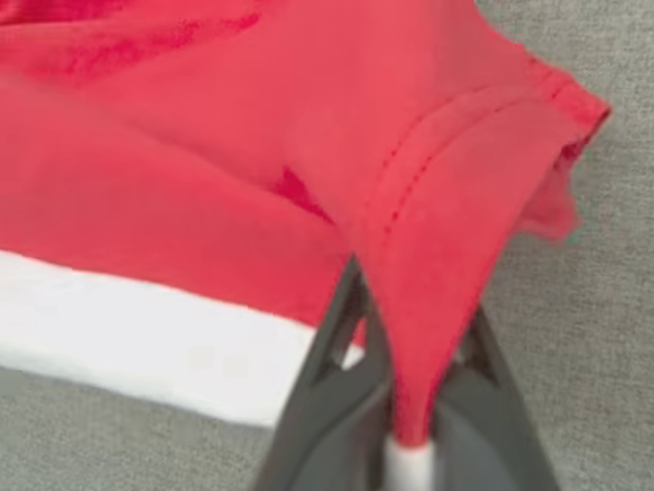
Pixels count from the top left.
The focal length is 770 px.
* **closest between the surface at [626, 130] and the surface at [176, 480]:** surface at [626, 130]
* **distance from camera to the surface at [590, 269] (cm):** 21
* **d(the surface at [609, 145], the surface at [176, 480]) (cm):** 18
* **line length the surface at [54, 443] to the surface at [645, 134] (cm):** 25
* **distance the surface at [626, 130] to the surface at [590, 269] (cm):** 4
* **the surface at [54, 443] z-depth (cm):** 31
